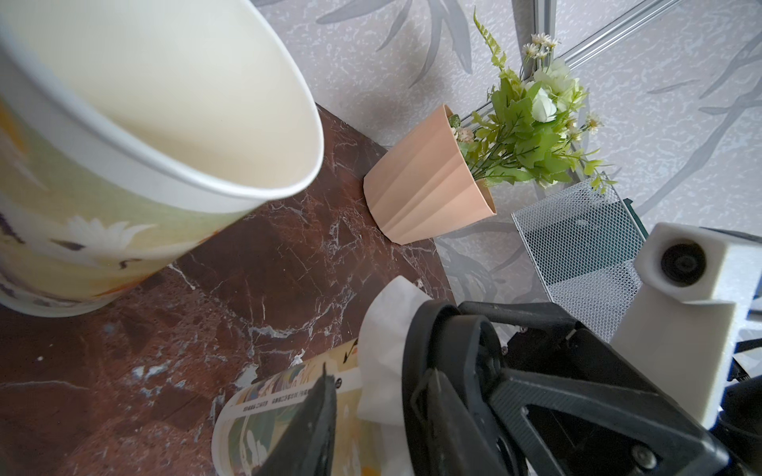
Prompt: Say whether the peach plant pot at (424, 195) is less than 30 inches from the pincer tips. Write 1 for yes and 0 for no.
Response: 1

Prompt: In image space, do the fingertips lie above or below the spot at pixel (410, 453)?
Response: above

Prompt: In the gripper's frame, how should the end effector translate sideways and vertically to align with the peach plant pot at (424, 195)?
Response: 2.8 inches to the right and 1.8 inches down

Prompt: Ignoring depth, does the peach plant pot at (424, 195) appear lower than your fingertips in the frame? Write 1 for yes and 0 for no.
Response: 0

